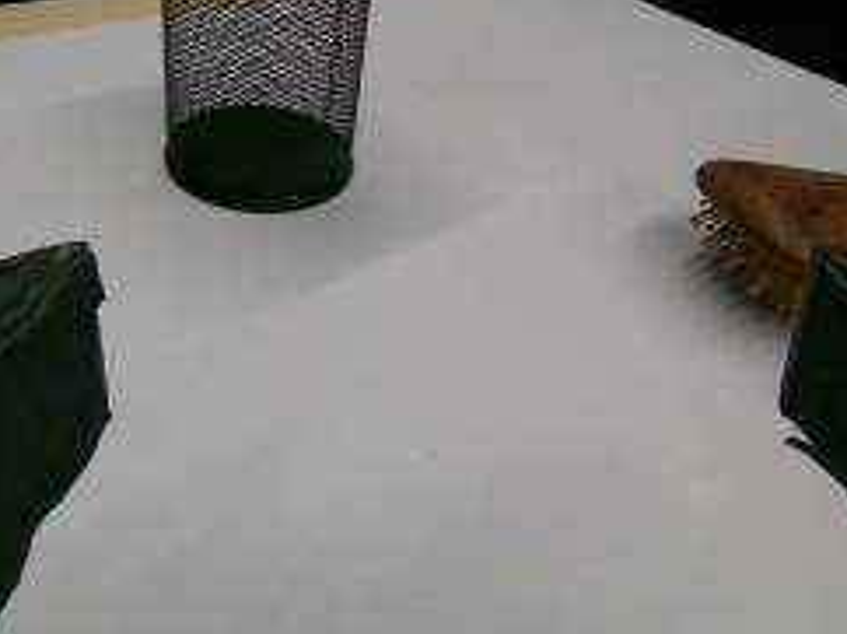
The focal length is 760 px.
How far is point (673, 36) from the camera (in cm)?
56.3
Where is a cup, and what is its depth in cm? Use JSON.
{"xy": [239, 110], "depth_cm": 28.4}
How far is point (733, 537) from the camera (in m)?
0.219
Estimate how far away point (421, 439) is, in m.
0.230
